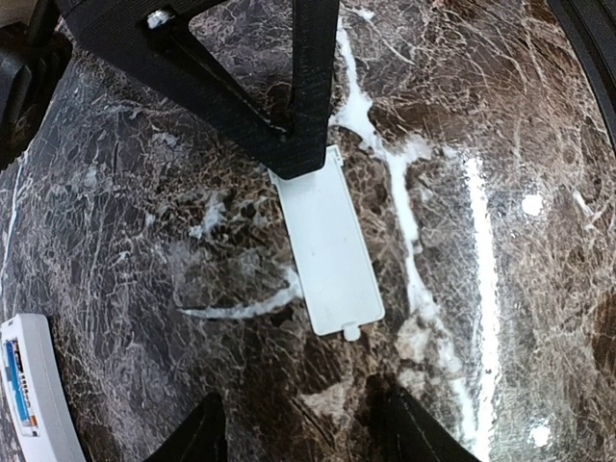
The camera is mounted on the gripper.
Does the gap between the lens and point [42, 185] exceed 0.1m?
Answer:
yep
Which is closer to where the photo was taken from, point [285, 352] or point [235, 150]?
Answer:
point [285, 352]
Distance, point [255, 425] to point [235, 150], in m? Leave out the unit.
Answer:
0.105
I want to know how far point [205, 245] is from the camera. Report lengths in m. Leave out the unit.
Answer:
0.122
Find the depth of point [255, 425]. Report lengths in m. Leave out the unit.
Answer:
0.103
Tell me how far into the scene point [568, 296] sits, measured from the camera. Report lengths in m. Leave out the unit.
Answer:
0.088
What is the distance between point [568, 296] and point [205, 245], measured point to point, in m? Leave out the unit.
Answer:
0.135
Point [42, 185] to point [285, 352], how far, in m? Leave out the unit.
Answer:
0.173
